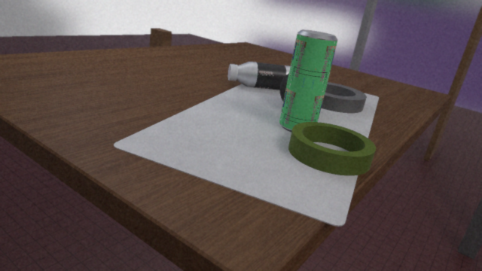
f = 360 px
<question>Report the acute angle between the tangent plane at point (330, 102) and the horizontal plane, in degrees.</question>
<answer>90</answer>
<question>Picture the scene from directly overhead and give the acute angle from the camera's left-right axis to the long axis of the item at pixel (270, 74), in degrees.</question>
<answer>10</answer>
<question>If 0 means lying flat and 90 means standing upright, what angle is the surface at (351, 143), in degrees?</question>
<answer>90</answer>
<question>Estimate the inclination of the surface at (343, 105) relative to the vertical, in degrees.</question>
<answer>0</answer>
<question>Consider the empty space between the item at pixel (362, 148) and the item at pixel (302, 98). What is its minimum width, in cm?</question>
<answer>1</answer>
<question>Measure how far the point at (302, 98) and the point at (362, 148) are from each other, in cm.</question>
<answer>10</answer>
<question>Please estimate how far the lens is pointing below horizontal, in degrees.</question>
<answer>22</answer>
